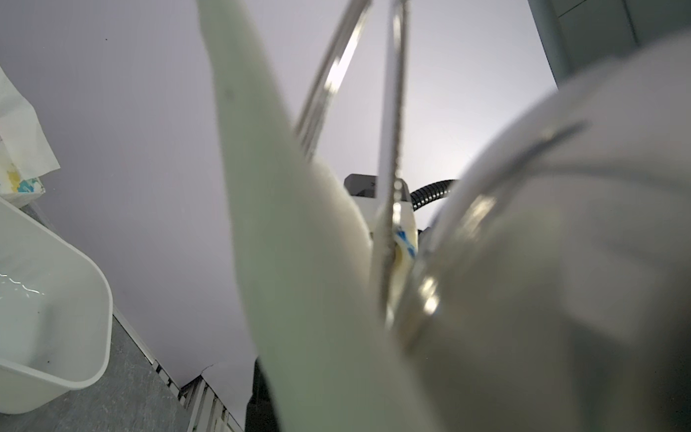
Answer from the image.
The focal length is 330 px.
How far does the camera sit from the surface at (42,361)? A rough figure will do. 37 centimetres
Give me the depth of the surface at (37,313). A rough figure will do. 39 centimetres
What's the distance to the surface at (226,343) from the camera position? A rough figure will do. 65 centimetres
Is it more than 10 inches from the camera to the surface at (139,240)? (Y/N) Y
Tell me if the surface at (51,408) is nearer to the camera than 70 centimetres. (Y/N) Y
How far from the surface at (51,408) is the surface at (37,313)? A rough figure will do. 10 centimetres
